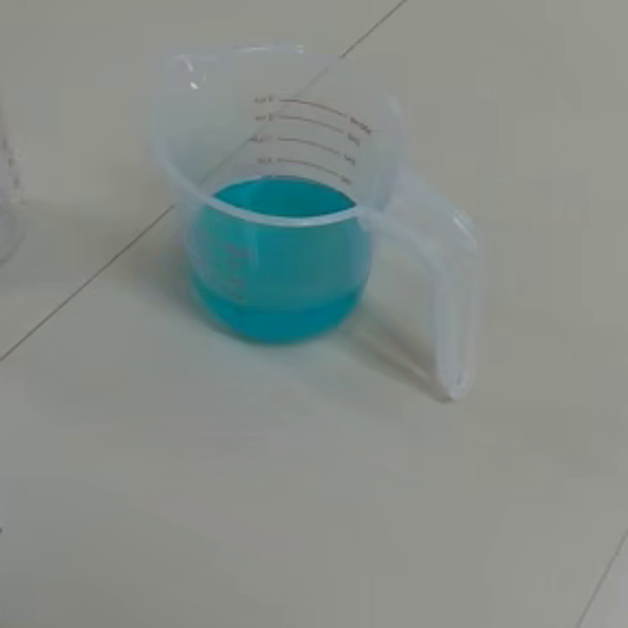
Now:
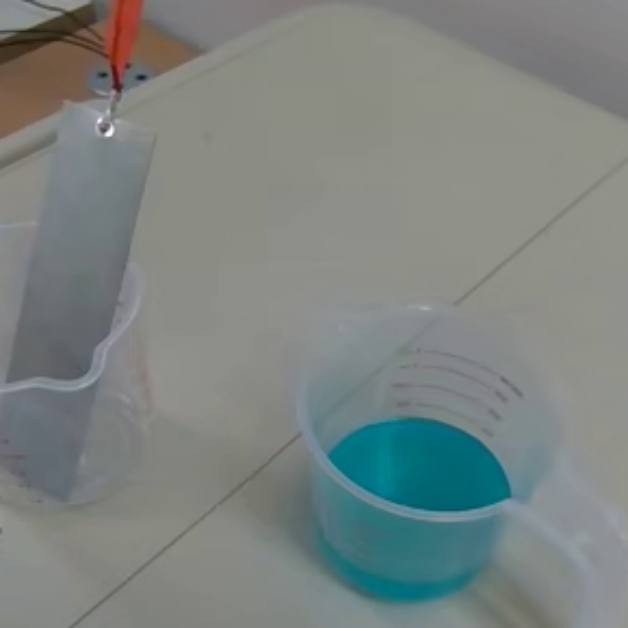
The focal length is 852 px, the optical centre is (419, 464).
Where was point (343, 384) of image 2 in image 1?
[202, 134]
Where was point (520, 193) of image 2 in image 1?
out of view
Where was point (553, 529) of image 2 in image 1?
[405, 236]
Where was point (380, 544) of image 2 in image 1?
[250, 271]
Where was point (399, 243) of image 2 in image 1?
[252, 29]
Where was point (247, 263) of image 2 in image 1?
[100, 54]
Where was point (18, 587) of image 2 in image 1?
out of view
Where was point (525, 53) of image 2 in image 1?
out of view
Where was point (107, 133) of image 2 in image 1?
out of view
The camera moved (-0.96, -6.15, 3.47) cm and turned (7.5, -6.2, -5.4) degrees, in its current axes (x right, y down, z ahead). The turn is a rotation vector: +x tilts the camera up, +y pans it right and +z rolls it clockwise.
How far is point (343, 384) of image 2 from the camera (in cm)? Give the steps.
In image 1: (202, 134)
Lens distortion: small
Corrected for the turn = (202, 134) rotated by (-7.5, 6.2, 5.4) degrees = (329, 248)
Shift in y = 248 - 384 = -136 px
Pixels from centre = 248 - 464 = -216 px
Depth = (focal length * move down - pixels from centre * move ahead) / shift = (852 * (-6.15) - (-216) * 3.47) / (-136) = (-5239.8 - (-749.52)) / (-136) = -4490.28 / (-136) = 33.0 cm
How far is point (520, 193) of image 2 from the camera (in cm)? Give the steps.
In image 1: out of view, so can't triangulate
Estimated depth ~ 49.5 cm
